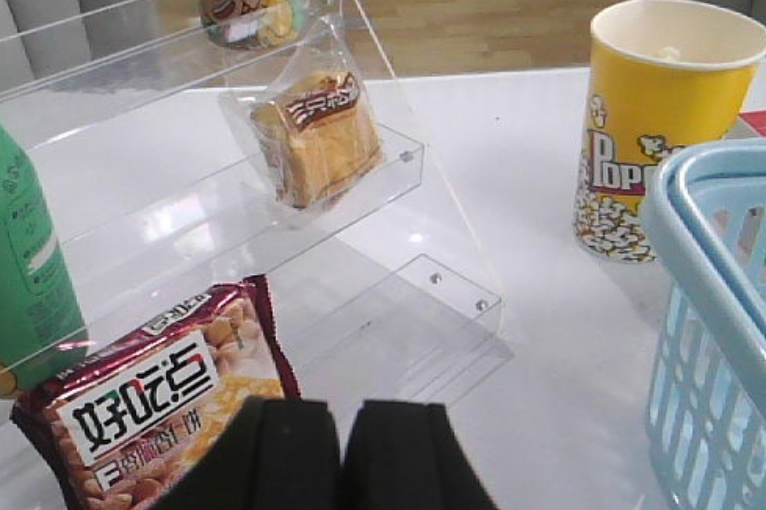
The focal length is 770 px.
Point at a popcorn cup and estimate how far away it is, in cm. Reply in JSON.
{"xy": [677, 88], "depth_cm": 51.3}
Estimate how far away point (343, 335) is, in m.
0.570
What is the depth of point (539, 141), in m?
0.778
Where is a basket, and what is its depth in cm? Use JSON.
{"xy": [743, 218], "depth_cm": 41.8}
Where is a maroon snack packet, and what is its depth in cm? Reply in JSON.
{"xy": [122, 421], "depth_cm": 37.6}
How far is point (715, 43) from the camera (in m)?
0.566
